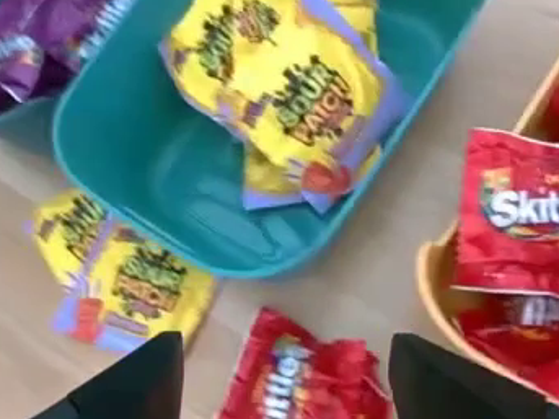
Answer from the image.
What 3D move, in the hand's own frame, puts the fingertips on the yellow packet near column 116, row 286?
0.079m to the left, then 0.065m down, then 0.177m forward

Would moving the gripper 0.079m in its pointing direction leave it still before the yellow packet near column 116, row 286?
Yes

